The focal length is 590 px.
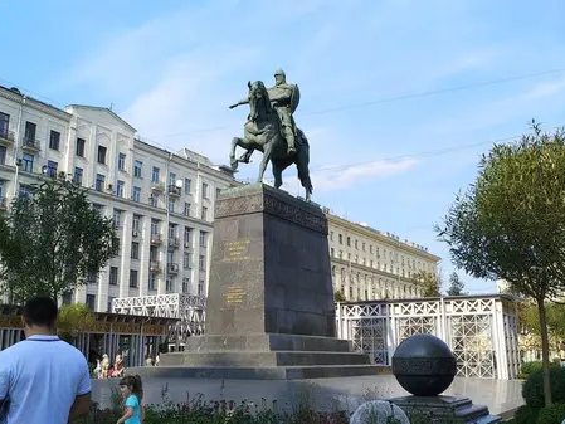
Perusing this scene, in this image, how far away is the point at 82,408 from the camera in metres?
4.54

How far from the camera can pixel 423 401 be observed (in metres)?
10.1

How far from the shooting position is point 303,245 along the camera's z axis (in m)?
20.1

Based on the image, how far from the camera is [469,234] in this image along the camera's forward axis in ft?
58.9

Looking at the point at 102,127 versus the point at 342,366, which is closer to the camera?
the point at 342,366

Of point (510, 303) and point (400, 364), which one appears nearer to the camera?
point (400, 364)

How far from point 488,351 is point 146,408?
75.6ft

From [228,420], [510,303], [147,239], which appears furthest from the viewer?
[147,239]

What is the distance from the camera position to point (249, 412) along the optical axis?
10.3 meters

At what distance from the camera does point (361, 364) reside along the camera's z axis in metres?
19.9

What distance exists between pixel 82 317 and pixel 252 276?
3153 centimetres

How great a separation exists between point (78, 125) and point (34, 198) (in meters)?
30.6

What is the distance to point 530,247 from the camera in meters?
15.8

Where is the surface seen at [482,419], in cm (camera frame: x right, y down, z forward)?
(375, 390, 1113)

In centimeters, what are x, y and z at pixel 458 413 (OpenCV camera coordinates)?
(305, 349, 1025)

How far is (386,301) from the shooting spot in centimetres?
3199

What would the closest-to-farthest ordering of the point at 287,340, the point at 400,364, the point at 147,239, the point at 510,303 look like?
the point at 400,364
the point at 287,340
the point at 510,303
the point at 147,239

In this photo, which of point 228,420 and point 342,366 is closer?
point 228,420

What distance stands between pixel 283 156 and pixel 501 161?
7.36 metres

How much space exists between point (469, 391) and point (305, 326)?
5231 millimetres

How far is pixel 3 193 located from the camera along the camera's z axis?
51.9 meters

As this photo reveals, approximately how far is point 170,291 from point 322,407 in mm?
57142

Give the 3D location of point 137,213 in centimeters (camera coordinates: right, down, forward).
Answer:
(-1594, 14, 6412)
